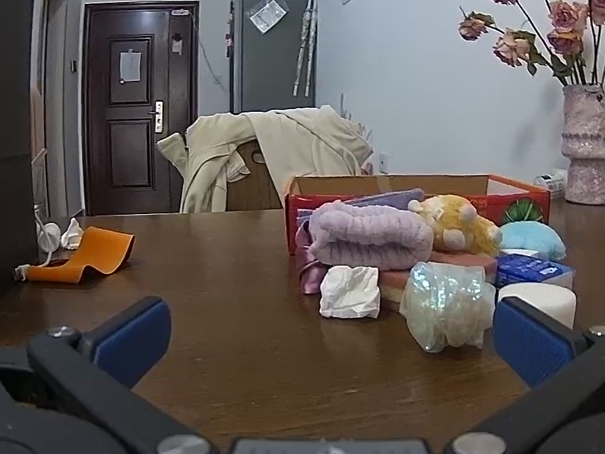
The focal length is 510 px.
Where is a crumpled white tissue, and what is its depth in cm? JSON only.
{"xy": [351, 292], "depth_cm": 38.9}
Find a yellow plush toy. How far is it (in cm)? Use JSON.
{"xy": [454, 223], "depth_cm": 45.6}
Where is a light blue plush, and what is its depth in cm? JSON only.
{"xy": [532, 241], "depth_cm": 52.1}
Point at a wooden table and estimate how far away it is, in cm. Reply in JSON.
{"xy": [214, 267], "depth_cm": 52.9}
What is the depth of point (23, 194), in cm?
46.9
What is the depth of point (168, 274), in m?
0.500
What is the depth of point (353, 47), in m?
2.601
